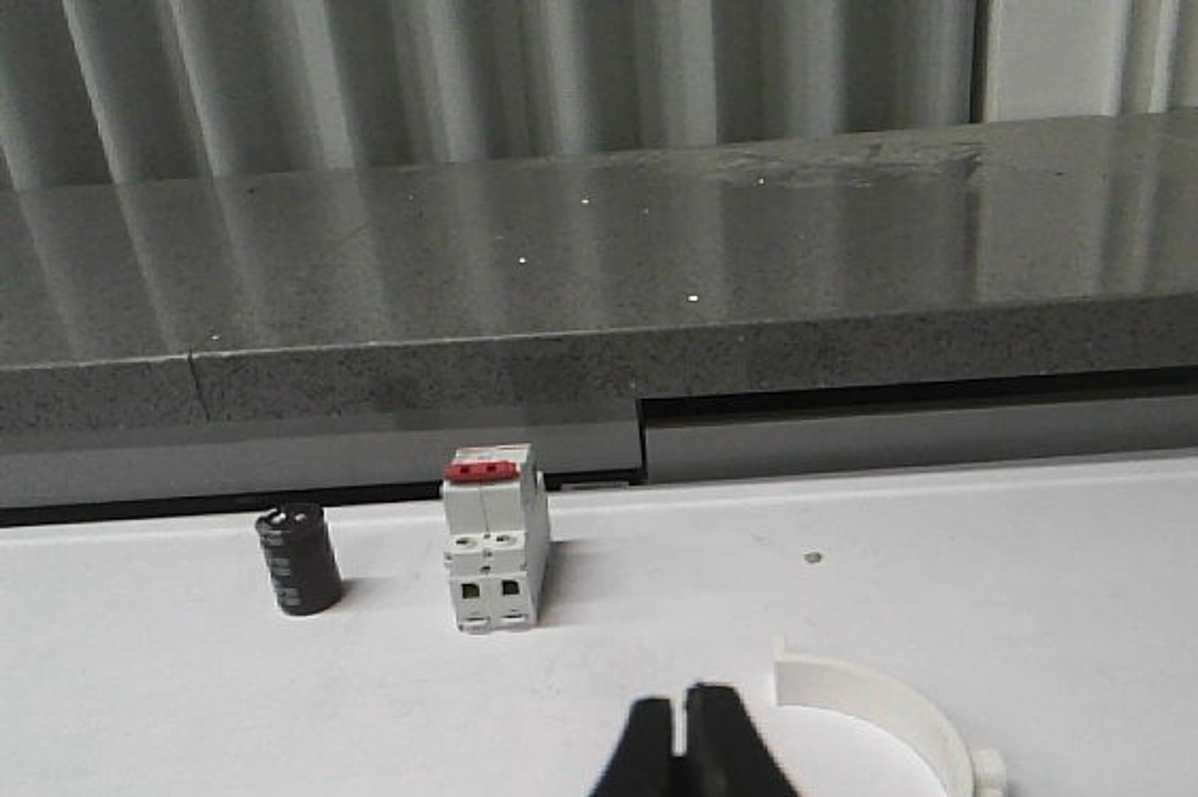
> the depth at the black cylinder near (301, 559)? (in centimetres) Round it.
48 cm.
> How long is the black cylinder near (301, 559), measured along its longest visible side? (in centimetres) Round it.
5 cm.
